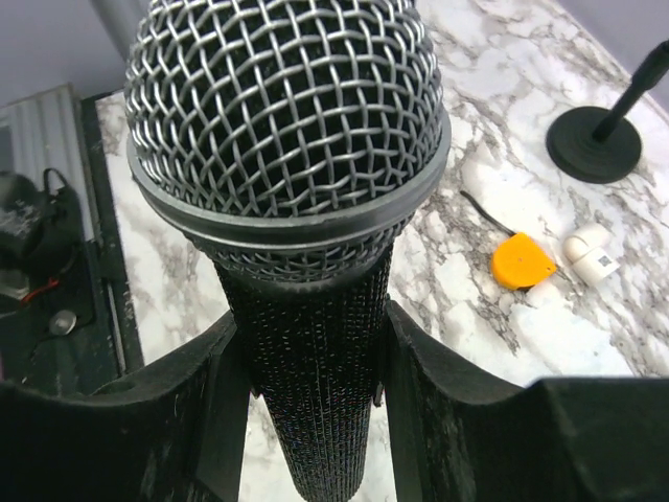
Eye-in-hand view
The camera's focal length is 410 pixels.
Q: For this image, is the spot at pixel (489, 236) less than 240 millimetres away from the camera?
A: No.
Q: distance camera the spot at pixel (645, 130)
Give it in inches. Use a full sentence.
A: The depth of the spot at pixel (645, 130) is 20.5 inches.
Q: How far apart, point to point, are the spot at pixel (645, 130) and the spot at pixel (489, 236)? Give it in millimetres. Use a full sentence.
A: Taking depth into account, the spot at pixel (645, 130) and the spot at pixel (489, 236) are 262 millimetres apart.
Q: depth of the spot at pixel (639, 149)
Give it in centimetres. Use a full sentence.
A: The range from the camera to the spot at pixel (639, 149) is 49.2 centimetres.
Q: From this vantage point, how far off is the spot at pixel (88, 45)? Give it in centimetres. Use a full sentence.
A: The range from the camera to the spot at pixel (88, 45) is 57.9 centimetres.
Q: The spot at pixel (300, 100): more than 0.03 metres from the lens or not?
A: Yes.
